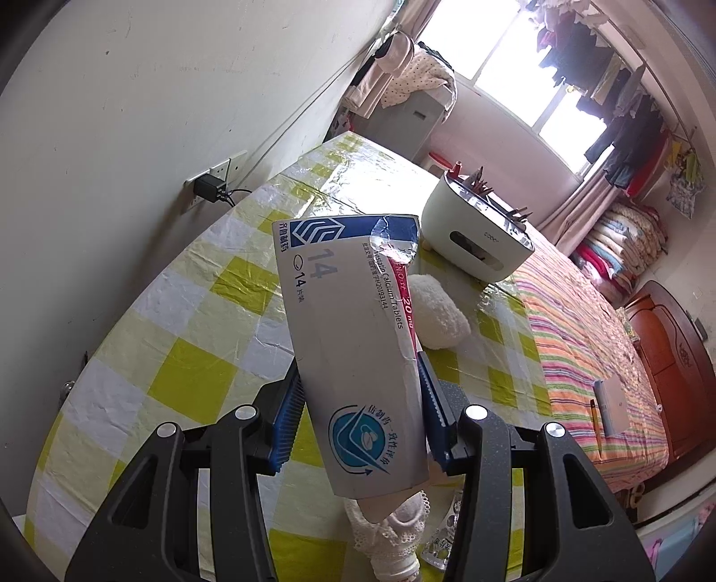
- Which is further off, the point at column 570, row 245 or the point at column 345, row 336?
= point at column 570, row 245
- how far the point at column 361, row 498 from the point at column 570, row 245
Give it in mm.
= 3026
- Judging from the image, how far is the point at column 476, row 348 from the point at column 317, row 295 in mm?
= 314
- What's the range from the camera to the point at column 361, row 498 in mm?
= 84
- What is the depth value of the point at column 317, row 295 in mm?
= 106
- Which of these is closer to the viewer: the point at column 335, row 90 or the point at column 522, row 156?
= point at column 335, row 90
